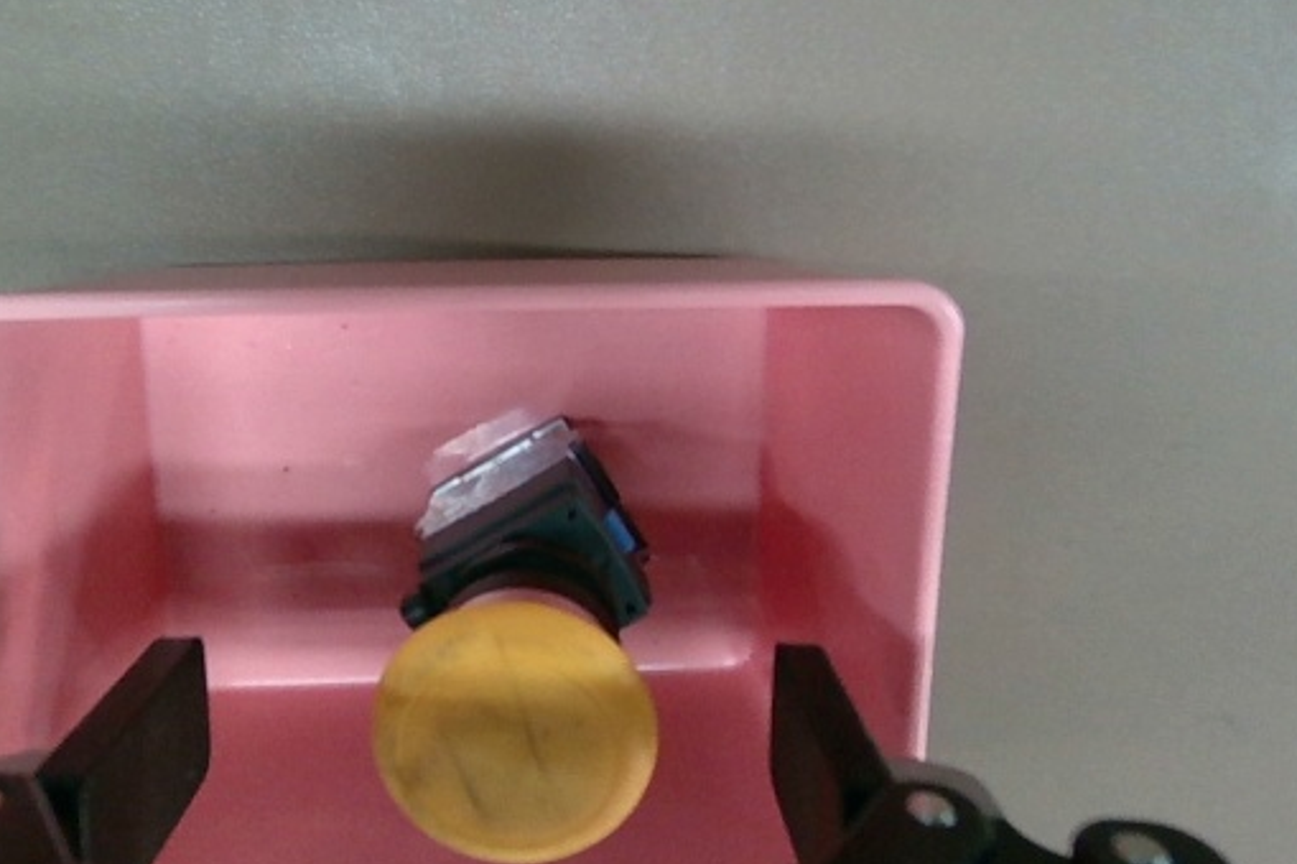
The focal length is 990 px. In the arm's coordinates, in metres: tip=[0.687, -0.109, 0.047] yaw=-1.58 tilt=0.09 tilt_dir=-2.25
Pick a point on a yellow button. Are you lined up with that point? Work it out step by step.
Yellow button: pixel (513, 737)
Spot straight below the gripper: (499, 671)
Error right in the picture ≈ 0.001 m
Error up in the picture ≈ 0.009 m, ignoring height (the point only appears below the landing spot because of the viewpoint)
Picture right, in the arm's axes = (cos(yaw), sin(yaw)) = (cos(-1.58), sin(-1.58)) = (-0.009, -1.000)
Picture up, in the arm's axes = (-sin(yaw), cos(yaw)) = (1.000, -0.009)
Move = error right × picture right + error up × picture up = 0.001 × (-0.009, -1.000) + 0.009 × (1.000, -0.009) = (0.009, -0.001) m
Goal = tip + move = (0.687, -0.109) + (0.009, -0.001) = (0.696, -0.110) m
Length of the move = √(0.009² + (-0.001)²) = 0.009 m
Lined up (within 0.02 m)? 0.009 < 0.02, so yes
